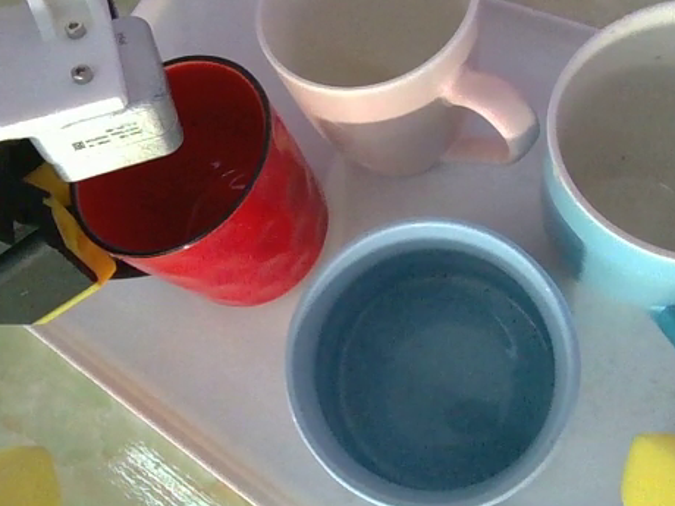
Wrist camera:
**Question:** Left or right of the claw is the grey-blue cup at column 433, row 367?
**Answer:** Right.

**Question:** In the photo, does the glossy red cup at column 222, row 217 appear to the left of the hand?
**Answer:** Yes.

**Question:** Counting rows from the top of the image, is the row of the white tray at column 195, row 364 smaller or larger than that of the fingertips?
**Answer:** Smaller.

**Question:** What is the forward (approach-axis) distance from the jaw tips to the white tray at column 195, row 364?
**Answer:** 16.5 centimetres.

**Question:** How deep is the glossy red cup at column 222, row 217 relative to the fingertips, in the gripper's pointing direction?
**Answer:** 11.8 centimetres.

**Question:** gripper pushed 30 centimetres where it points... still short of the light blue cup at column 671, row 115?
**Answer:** No.

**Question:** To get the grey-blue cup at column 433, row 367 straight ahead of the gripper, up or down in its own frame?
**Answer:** Down.

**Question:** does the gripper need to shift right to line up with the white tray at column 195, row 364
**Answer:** No.

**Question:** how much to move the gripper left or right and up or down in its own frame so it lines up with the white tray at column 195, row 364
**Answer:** 6.8 centimetres to the left and 10.2 centimetres down.

